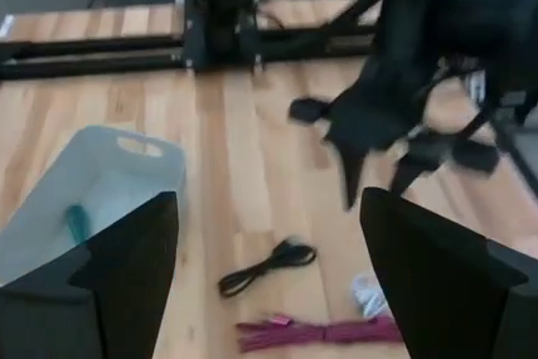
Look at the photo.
Find the distance between the white bin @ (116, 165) and the camera. (in centimetres) Digits only.
Answer:
50.8
how much to nudge the hand left or right for the white bin
(in centimetres)
Answer:
left 15.4
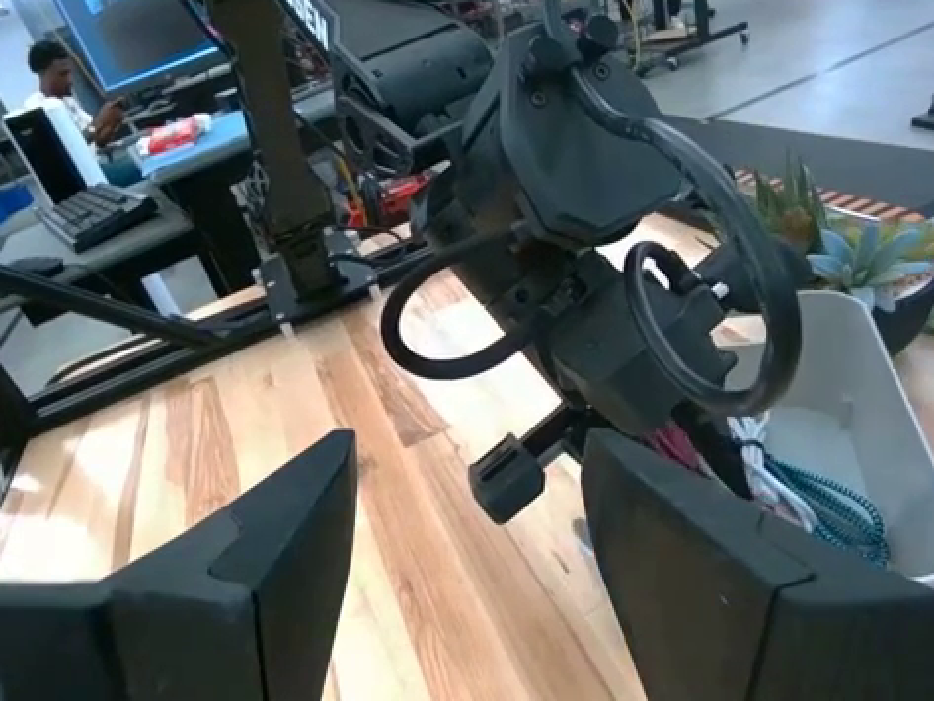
Find the distance between the white bin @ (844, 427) and the camera. (in centimetres) Digits only.
Answer:
36.5
how much to nudge the hand left or right for the white bin
(in centimetres)
Answer:
right 23.8
